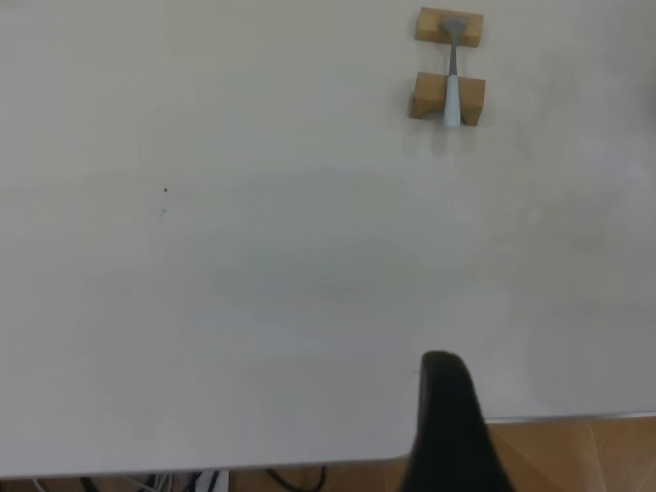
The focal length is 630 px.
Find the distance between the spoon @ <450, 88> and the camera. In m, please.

Maybe 0.544 metres.

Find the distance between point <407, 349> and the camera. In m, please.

Maybe 0.478 metres.

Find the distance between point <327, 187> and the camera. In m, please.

Maybe 0.539 metres.

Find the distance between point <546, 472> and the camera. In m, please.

Maybe 1.225 metres.

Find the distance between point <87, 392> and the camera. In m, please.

Maybe 0.467 metres.

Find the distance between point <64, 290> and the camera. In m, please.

Maybe 0.500 metres.

